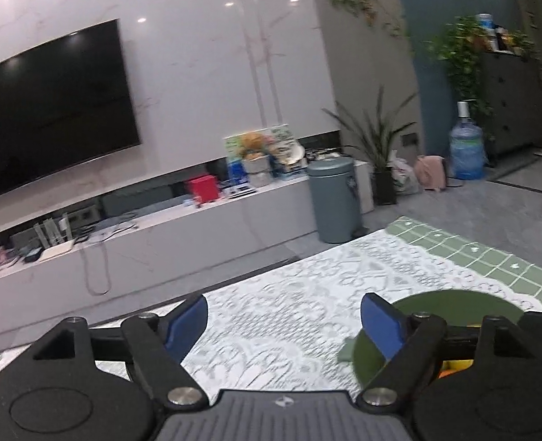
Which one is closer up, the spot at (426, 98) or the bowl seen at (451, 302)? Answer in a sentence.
The bowl seen at (451, 302) sits closer.

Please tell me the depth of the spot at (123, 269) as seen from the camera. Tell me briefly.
Roughly 153 centimetres from the viewpoint.

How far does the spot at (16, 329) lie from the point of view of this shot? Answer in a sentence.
It's roughly 136 centimetres from the lens.

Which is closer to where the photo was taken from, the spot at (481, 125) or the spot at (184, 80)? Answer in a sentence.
That would be the spot at (184, 80).

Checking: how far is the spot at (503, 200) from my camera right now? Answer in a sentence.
I'd estimate 169 centimetres.

